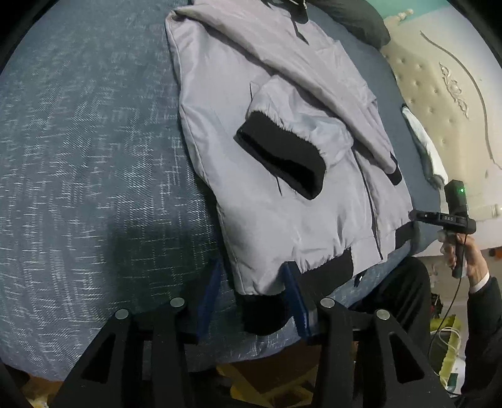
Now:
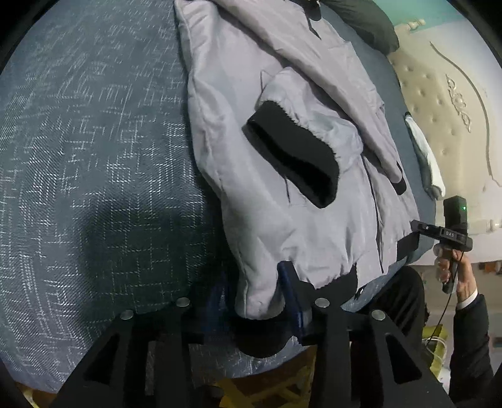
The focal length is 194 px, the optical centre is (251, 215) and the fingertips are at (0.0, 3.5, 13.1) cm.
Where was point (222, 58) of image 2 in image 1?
[211, 76]
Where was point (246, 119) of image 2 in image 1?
[236, 129]
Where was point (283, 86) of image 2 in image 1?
[269, 95]
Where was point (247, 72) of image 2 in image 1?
[236, 86]
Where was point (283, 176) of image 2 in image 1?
[274, 175]
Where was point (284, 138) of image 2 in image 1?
[270, 142]
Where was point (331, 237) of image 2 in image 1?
[323, 225]
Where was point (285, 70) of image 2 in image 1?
[273, 78]
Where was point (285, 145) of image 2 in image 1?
[271, 149]
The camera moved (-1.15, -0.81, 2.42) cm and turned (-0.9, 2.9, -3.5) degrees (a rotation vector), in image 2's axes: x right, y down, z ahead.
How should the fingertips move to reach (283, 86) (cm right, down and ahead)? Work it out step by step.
Same point in image 1: (269, 95)
Lens distortion: too large to triangulate
Depth ≈ 15.1 cm
Right of the camera ≈ 2.9 cm
Down from the camera ≈ -12.1 cm
From the fingertips = (right, down, depth) − fingertips = (2.9, -12.1, 15.1) − (0.0, 3.5, 13.1) = (2.9, -15.6, 2.0) cm
Between the fingers? no
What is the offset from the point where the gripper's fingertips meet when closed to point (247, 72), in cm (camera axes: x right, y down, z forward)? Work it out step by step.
Same point in image 1: (236, 86)
Lens distortion: significant, but it mostly cancels in the depth
Without the rotation = (236, 86) rotated by (0.9, -2.9, 3.5) degrees = (234, 80)
Parallax in x = 234 − 247 = -13 px
Pixels from centre = 234 − 251 = -17 px
Depth = (focal length × move right − pixels from centre × move ahead) / parallax = (194 × (-1.15) − (-17) × 2.42) / (-13) = (-223.1 − (-41.14)) / (-13) = -181.96 / (-13) = 14.0 cm
Right of the camera ≈ -0.4 cm
Down from the camera ≈ -12.9 cm
From the fingertips = (right, down, depth) − fingertips = (-0.4, -12.9, 14.0) − (0.0, 3.5, 13.1) = (-0.4, -16.4, 0.9) cm
Between the fingers? no
